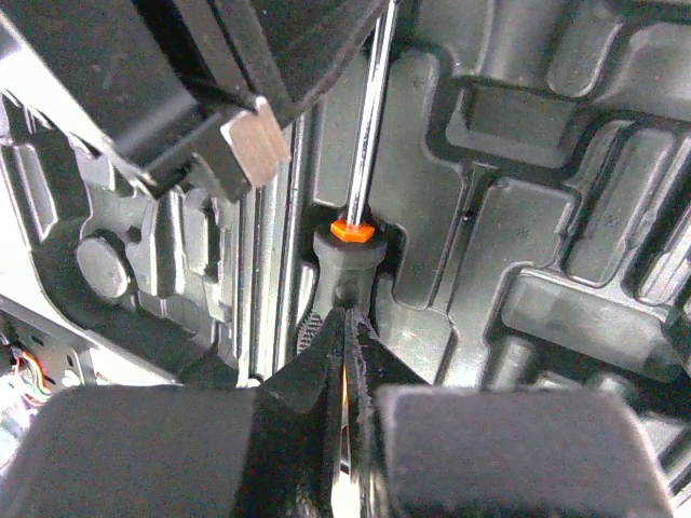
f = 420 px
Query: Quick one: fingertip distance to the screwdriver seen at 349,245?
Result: About 3.1 centimeters
